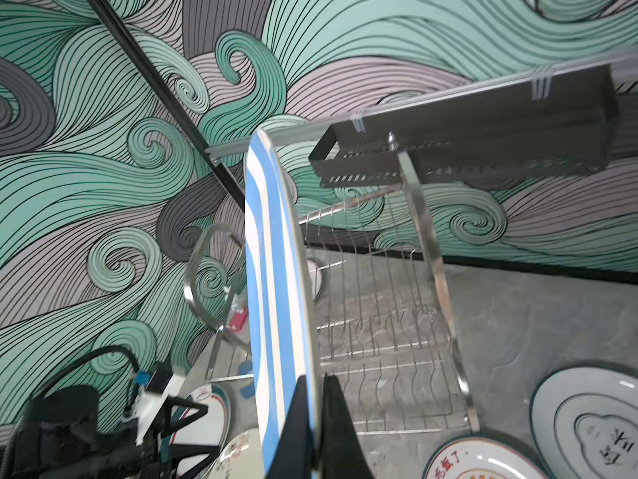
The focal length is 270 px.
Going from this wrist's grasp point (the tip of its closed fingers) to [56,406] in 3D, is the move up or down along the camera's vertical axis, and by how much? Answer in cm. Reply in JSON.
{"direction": "down", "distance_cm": 13.4}

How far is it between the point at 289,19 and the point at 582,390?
759 millimetres

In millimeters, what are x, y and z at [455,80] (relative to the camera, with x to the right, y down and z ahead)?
(220, -240, 434)

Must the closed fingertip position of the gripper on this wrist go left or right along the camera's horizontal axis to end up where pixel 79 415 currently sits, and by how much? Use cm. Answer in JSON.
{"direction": "left", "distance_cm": 28.0}

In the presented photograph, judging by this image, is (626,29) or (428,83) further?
(428,83)

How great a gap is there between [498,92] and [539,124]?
7.4cm

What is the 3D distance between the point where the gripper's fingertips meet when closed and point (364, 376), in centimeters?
55.0

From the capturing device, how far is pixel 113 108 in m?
0.661

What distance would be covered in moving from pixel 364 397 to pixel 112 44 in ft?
3.174

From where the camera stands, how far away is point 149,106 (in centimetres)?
72.2

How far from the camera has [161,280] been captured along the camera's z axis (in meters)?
0.780

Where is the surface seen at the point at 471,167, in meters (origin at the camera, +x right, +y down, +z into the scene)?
(0.204, -0.090, 0.361)

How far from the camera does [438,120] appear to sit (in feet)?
1.483

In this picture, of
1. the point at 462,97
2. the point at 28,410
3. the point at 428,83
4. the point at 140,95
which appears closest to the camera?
the point at 28,410

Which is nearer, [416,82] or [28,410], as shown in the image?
[28,410]

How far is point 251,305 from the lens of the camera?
0.665 ft

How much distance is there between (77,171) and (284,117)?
494mm

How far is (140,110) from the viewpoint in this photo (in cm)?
70.6

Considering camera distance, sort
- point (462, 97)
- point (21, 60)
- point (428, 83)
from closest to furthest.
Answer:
point (462, 97) < point (428, 83) < point (21, 60)

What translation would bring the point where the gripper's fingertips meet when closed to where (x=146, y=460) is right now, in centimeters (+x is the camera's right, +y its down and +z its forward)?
(-22.5, 22.1, 25.9)

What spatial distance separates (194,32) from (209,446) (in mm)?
741

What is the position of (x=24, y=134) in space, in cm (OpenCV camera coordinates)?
(-60.4, -20.2, 54.4)

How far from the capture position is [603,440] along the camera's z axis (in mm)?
392

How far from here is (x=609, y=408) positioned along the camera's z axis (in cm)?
40.9

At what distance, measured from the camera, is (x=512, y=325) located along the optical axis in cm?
53.5

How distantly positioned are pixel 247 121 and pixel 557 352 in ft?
2.636
